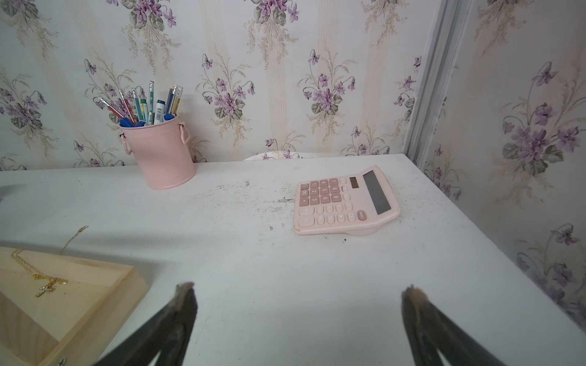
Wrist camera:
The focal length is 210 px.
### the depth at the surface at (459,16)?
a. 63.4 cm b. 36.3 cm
b. 36.3 cm

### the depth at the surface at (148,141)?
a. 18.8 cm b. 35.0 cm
b. 35.0 cm

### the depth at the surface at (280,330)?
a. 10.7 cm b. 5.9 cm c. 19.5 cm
c. 19.5 cm

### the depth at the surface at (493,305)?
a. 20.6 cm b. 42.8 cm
a. 20.6 cm

